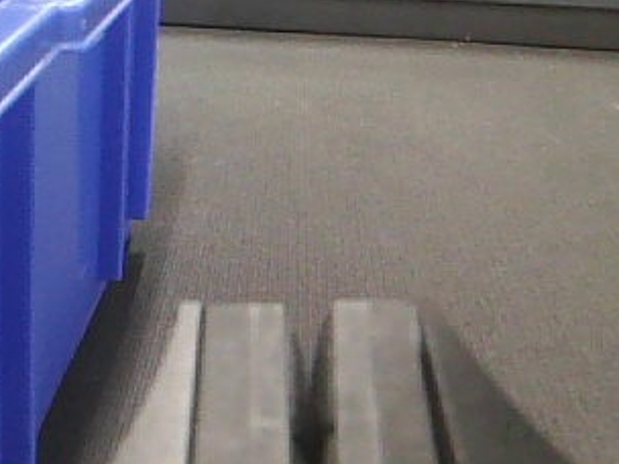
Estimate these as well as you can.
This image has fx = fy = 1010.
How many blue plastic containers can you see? Just one.
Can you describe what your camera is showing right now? My grey gripper fingers are at the bottom of the view, over a mostly empty grey-brown textured surface, with part of a blue plastic bin on the left and a dark edge along the top.
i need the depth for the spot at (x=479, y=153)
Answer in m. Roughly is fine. 0.68
